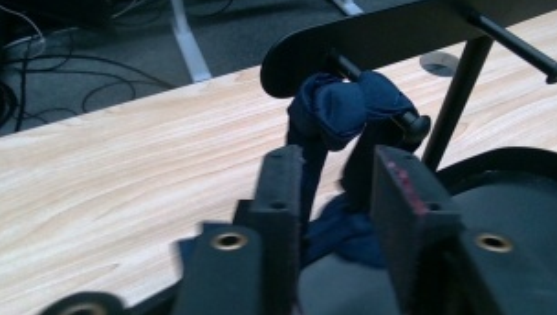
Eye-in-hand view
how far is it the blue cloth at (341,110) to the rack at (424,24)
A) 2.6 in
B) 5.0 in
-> A
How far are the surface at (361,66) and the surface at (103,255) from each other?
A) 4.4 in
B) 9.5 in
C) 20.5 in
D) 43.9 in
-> B
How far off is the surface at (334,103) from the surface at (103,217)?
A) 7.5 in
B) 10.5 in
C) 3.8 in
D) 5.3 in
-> B
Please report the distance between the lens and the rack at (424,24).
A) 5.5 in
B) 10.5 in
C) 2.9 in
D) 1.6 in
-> A
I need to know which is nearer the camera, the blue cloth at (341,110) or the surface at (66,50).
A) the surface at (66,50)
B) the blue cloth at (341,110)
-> B
